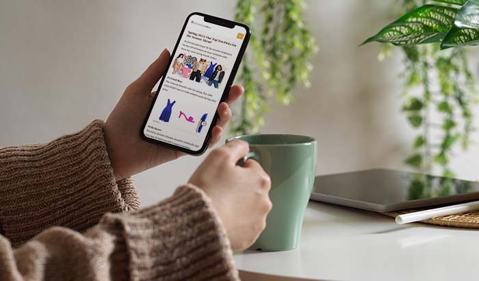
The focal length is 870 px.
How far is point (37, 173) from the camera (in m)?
0.898
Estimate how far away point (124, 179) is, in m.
0.941
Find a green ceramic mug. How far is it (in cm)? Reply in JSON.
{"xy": [284, 185], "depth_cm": 78.0}
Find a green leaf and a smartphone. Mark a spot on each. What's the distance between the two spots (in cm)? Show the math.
Green leaf: pixel (418, 27), depth: about 89.1 cm
Smartphone: pixel (195, 83), depth: about 92.4 cm
Gap in the image plane: about 23.7 cm
Depth gap = 92.4 - 89.1 = 3.3 cm
Straight-line distance = sqrt(gap in the image plane^2 + depth gap^2) = sqrt(23.7^2 + 3.3^2) = 23.9 cm
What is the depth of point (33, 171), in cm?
89.8
